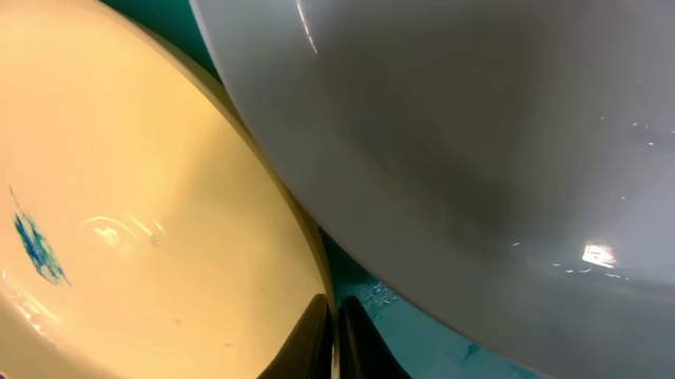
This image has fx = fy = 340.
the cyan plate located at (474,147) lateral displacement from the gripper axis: 3.4 centimeters to the right.
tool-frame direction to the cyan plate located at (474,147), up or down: Up.
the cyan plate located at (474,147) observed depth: 8.2 centimeters.
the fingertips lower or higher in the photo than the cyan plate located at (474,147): Lower.
